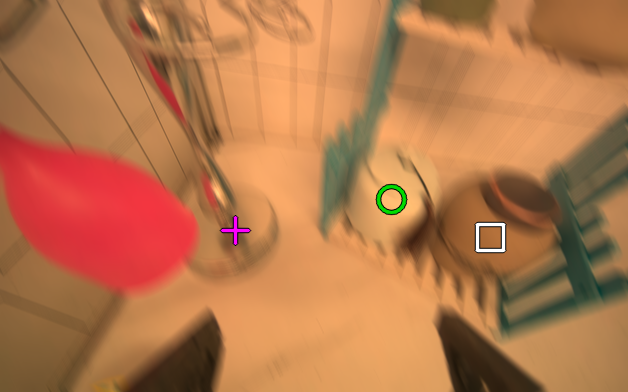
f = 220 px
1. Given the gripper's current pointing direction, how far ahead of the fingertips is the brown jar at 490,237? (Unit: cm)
14.3
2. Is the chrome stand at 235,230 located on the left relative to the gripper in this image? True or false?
True
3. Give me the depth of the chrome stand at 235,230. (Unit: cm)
33.6
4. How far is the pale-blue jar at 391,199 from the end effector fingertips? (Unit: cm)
21.6
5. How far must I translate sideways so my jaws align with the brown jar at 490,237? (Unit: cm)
right: 18.9
